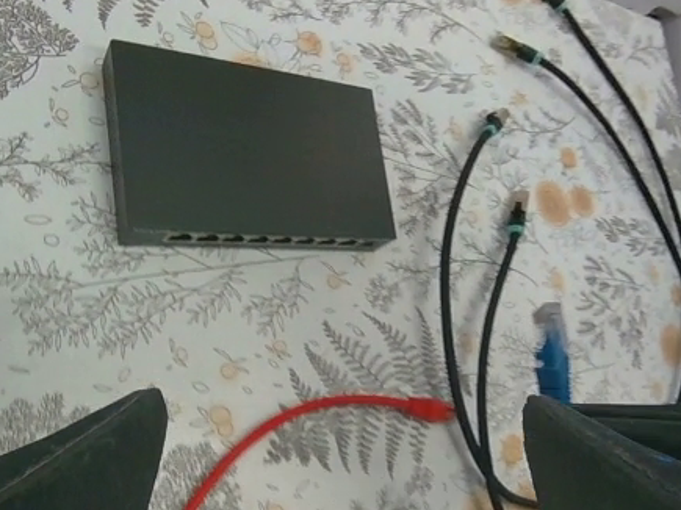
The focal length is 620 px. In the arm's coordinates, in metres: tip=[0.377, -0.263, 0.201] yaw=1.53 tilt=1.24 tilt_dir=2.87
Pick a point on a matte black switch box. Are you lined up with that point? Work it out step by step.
Matte black switch box: at (232, 155)
Going straight down, the gripper lands at: (139, 459)
Error right in the image ≈ 0.024 m
Error up in the image ≈ 0.158 m
Image right, in the arm's axes = (cos(yaw), sin(yaw)) = (cos(1.53), sin(1.53)) = (0.041, 0.999)
Image up, in the arm's axes = (-sin(yaw), cos(yaw)) = (-0.999, 0.041)
Move = error right * image right + error up * image up = 0.024 * (0.041, 0.999) + 0.158 * (-0.999, 0.041) = (-0.157, 0.030) m
New position = tip + move = (0.377, -0.263) + (-0.157, 0.030) = (0.220, -0.233) m
Distance to move = sqrt((-0.157)^2 + 0.030^2) = 0.160 m
Lined up (within 0.02 m)? 0.160 >= 0.02, so no
